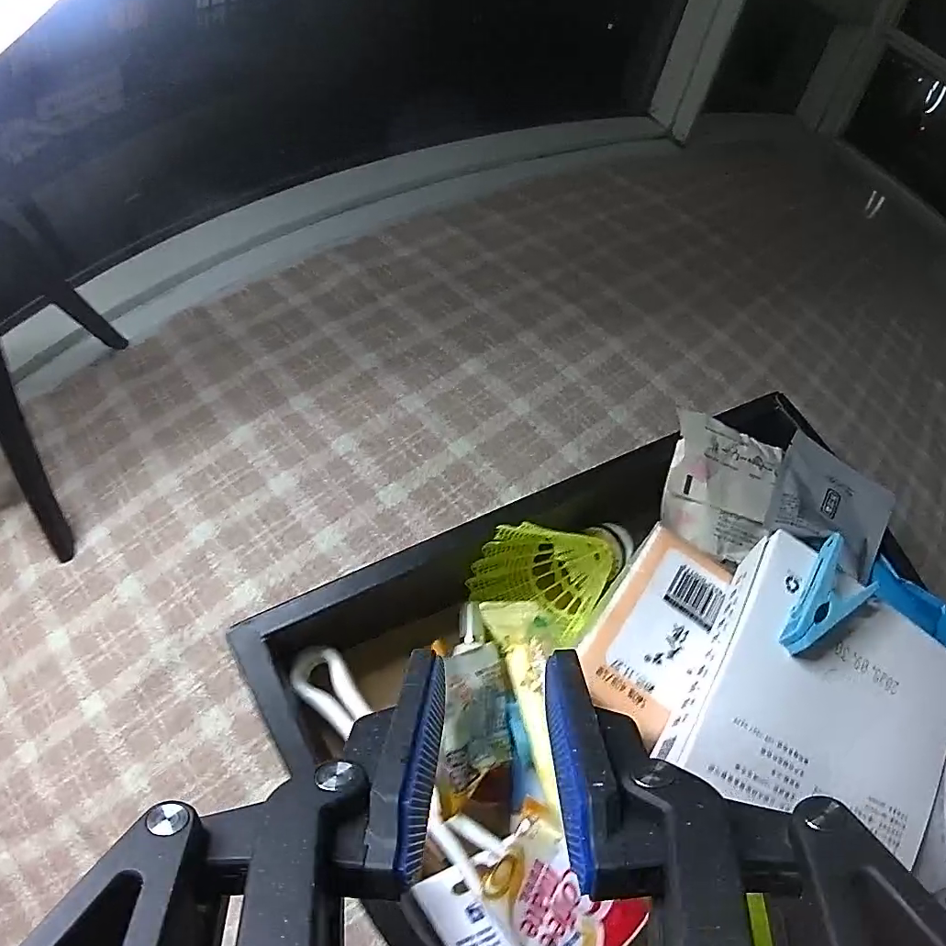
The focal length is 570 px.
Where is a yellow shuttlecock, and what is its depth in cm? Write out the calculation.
Location: (551, 575)
Endpoints: (491, 537), (604, 598)
Size in the image = sqrt((604 - 491)^2 + (598 - 537)^2) = 128 px
Real size ≈ 5.0 cm
Depth = focal length * real size / size in the image = 570 * 5.0 / 128 = 22.3 cm
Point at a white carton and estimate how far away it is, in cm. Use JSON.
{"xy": [818, 722], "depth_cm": 16.2}
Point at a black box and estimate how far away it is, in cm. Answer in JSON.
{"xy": [357, 604], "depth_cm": 20.3}
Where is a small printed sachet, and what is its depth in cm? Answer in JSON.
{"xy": [473, 713], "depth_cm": 18.7}
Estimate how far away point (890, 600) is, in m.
0.238
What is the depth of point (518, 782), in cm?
18.0
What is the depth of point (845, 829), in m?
0.060
